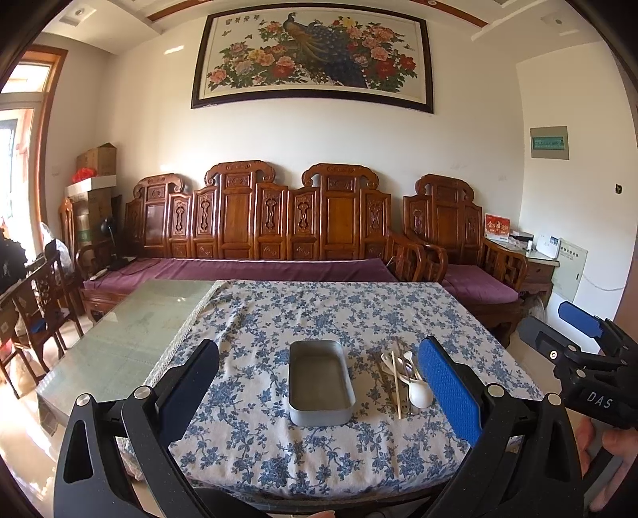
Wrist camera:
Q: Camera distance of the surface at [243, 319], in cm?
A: about 73.6 cm
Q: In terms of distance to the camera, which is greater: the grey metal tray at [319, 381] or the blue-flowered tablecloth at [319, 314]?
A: the blue-flowered tablecloth
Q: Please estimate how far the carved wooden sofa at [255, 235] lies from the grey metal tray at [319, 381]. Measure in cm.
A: about 128.9 cm
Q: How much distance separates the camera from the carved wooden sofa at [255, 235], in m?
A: about 1.623 m
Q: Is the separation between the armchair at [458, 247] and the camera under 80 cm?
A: no
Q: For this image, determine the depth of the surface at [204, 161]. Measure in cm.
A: about 154.2 cm
